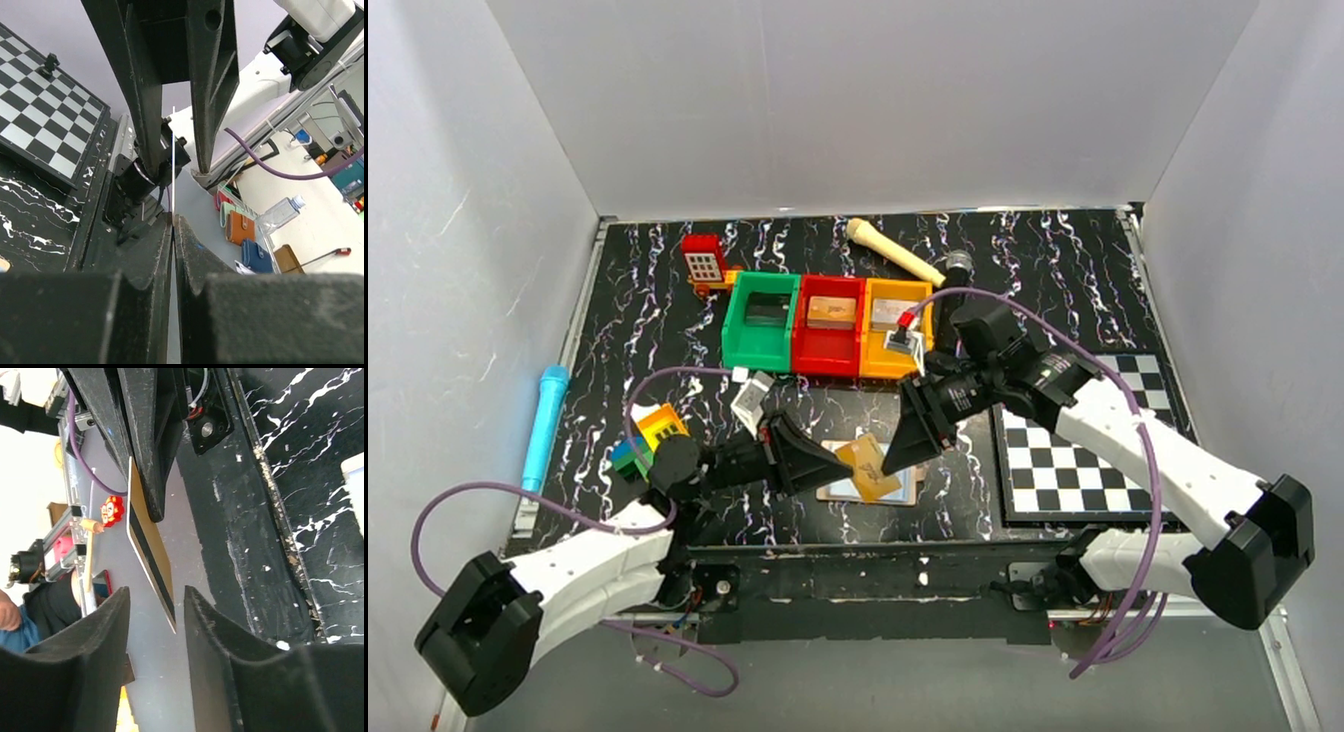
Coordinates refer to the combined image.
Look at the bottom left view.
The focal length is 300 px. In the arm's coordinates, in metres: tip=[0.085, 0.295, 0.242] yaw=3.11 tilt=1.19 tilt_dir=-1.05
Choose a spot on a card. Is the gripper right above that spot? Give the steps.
Card: at (148, 544)
Spot straight below the gripper: (342, 581)
Gap right in the picture ≈ 0.003 m
Gap up in the picture ≈ 0.024 m
Picture right, in the arm's axes = (cos(yaw), sin(yaw)) = (cos(3.11), sin(3.11)) = (-1.000, 0.032)
Picture up, in the arm's axes = (-sin(yaw), cos(yaw)) = (-0.032, -1.000)
Move = gap right × picture right + gap up × picture up = 0.003 × (-1.000, 0.032) + 0.024 × (-0.032, -1.000) = (-0.004, -0.024) m
New position = tip + move = (0.085, 0.295) + (-0.004, -0.024) = (0.081, 0.271) m
Length of the move = √((-0.004)² + (-0.024)²) = 0.024 m
Lined up (within 0.02 m)? 0.024 ≥ 0.02, so no
